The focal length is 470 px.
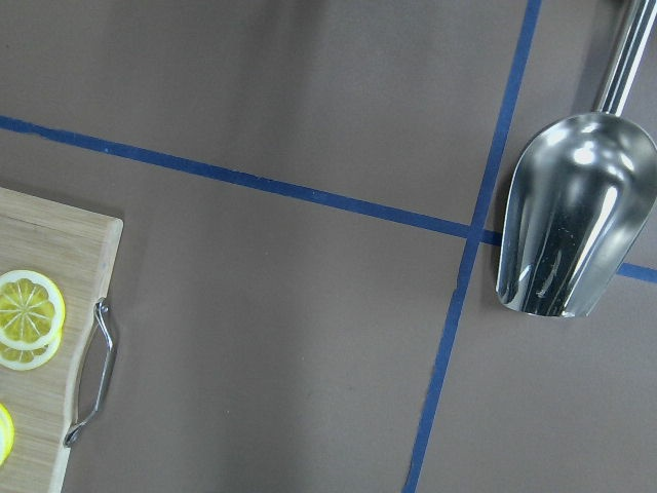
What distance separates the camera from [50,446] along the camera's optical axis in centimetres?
36.0

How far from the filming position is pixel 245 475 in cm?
37.3

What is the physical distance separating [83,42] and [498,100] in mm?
316

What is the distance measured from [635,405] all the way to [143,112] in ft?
1.44

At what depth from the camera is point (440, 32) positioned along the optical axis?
35.2 cm

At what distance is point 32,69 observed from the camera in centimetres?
36.1

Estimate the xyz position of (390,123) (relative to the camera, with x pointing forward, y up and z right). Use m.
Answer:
(0.356, 0.091, 0.046)

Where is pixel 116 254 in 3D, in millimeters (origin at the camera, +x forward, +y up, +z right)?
(366, -7, -165)

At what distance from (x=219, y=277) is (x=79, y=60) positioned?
19.6cm

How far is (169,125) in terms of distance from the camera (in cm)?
36.1

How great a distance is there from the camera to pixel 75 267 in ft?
1.15

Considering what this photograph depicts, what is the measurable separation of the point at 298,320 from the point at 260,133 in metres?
0.15

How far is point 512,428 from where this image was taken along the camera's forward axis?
366 mm

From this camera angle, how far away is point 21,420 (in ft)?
1.17

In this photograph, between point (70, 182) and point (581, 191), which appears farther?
point (70, 182)

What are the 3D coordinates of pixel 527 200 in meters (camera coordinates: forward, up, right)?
(0.335, 0.031, 0.139)

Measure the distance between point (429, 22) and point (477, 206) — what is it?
0.14 meters

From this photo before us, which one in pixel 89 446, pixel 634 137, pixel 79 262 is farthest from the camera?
pixel 89 446

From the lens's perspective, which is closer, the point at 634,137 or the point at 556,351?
the point at 634,137

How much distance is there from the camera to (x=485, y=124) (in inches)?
13.97

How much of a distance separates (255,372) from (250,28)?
0.858 feet

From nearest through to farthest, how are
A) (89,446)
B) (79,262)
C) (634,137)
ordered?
(634,137), (79,262), (89,446)

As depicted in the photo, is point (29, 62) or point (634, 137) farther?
point (29, 62)
